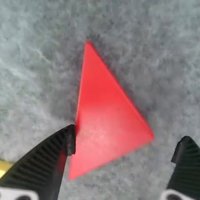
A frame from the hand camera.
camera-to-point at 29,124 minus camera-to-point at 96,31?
2.2 centimetres.

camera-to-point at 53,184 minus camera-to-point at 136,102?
-3.6 centimetres.

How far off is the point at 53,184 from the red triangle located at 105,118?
Somewhere around 4.6 centimetres.

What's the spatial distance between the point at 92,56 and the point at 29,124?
It's about 6.3 centimetres.

